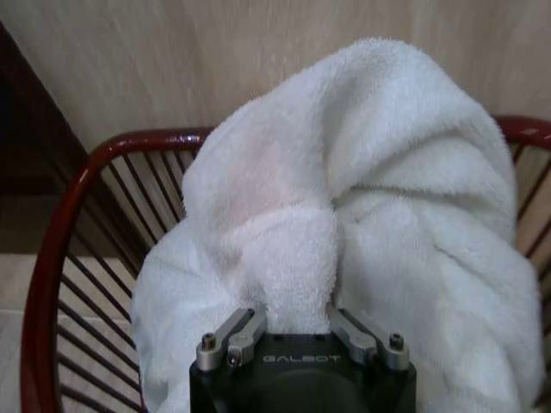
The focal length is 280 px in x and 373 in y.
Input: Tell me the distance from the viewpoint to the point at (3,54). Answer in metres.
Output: 0.236 m.
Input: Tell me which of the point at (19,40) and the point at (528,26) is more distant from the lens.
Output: The point at (19,40).
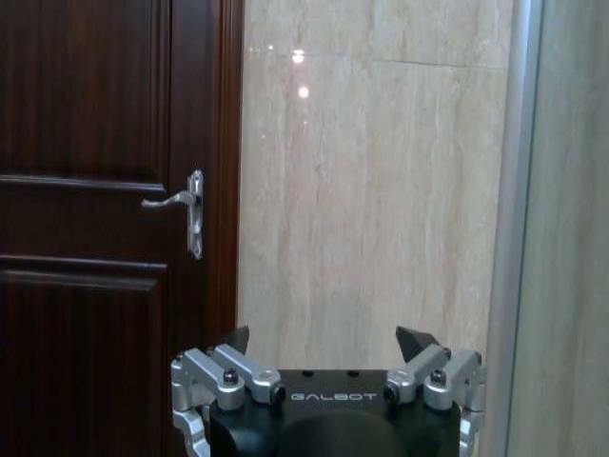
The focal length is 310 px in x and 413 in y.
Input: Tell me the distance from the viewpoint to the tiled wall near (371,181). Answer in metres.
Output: 0.610 m.
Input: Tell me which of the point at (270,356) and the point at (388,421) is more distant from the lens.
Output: The point at (270,356).
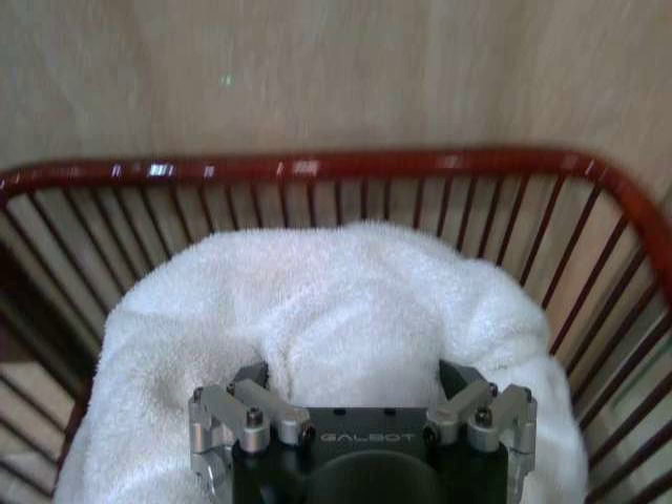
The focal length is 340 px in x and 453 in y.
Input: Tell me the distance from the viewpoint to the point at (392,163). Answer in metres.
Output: 0.230 m.
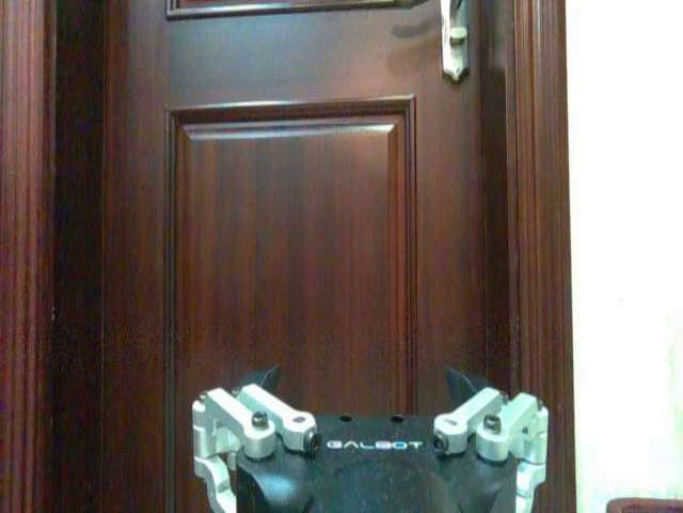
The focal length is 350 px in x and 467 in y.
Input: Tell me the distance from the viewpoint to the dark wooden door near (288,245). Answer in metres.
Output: 0.612 m.
